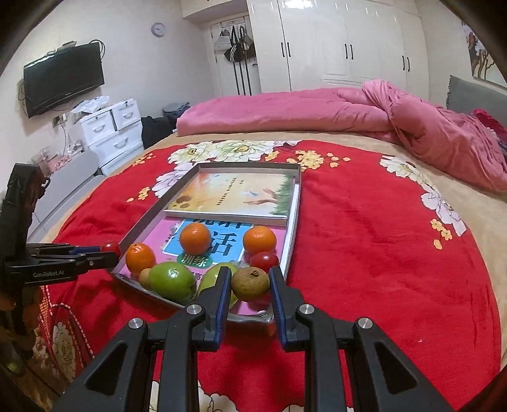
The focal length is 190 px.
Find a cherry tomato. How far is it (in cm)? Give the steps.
Position in the image: (265, 260)
Edges: (253, 256), (276, 265)
Span in pixels = sqrt((276 - 253)**2 + (265 - 256)**2) = 25 px
Physical span ~ 2.6 cm
Depth = focal length * physical span / span in pixels = 190 * 2.6 / 25 = 19.8 cm
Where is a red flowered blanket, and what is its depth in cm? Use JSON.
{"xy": [382, 249], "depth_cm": 20.3}
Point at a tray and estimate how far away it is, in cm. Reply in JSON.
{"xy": [161, 223], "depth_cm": 30.2}
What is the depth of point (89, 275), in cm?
22.0
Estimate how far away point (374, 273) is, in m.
0.18
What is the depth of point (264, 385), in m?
0.12
